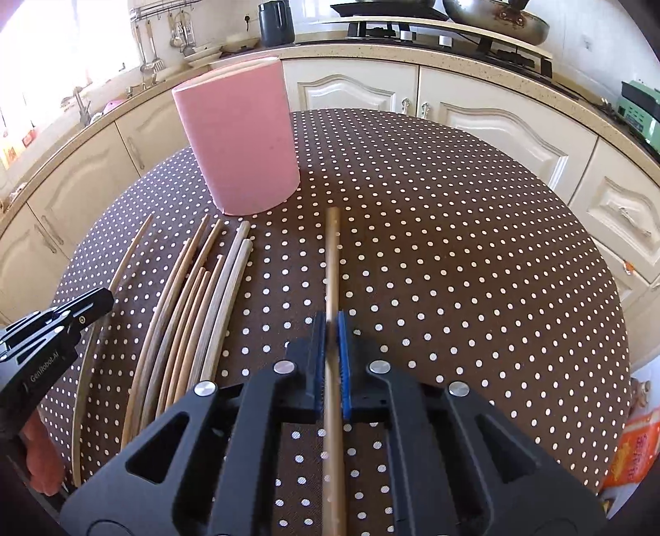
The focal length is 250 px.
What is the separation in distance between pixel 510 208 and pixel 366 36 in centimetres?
74.2

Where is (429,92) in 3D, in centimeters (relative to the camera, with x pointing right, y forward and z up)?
(21.0, 43.7, 34.7)

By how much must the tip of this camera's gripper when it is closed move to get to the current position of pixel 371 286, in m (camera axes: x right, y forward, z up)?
(0.022, 0.016, 0.018)

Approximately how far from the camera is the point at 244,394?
0.209 feet

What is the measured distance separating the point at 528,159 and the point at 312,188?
0.49 meters

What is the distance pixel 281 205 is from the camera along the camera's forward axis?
0.653 ft

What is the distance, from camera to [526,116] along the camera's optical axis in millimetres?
330

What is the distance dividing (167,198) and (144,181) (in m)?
0.09

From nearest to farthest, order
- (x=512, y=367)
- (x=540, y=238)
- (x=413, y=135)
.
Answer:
(x=512, y=367)
(x=540, y=238)
(x=413, y=135)

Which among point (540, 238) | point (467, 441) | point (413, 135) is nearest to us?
point (467, 441)

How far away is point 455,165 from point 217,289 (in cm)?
23.8

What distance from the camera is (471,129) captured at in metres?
0.44

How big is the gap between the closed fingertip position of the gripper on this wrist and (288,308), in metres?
0.03

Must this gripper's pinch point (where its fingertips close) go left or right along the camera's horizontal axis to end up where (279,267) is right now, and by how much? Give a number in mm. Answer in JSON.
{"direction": "left", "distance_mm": 34}

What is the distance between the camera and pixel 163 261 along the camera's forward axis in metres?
0.17

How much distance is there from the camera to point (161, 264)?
168 mm

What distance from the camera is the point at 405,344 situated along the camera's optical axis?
4.77 inches

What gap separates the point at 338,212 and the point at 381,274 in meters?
0.06

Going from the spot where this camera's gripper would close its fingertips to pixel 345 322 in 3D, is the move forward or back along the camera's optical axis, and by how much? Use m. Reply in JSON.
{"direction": "back", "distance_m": 0.019}

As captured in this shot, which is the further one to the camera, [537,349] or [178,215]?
[178,215]

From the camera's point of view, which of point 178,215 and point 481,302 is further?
point 178,215

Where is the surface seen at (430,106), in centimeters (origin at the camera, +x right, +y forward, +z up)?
(21.6, 46.0, 32.4)

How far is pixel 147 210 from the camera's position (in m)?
0.22

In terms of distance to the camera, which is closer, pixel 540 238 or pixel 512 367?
pixel 512 367

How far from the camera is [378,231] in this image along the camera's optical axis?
6.78 inches

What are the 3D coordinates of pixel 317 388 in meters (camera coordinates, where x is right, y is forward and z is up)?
(-0.005, 0.073, -0.043)

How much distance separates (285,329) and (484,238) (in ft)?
0.49
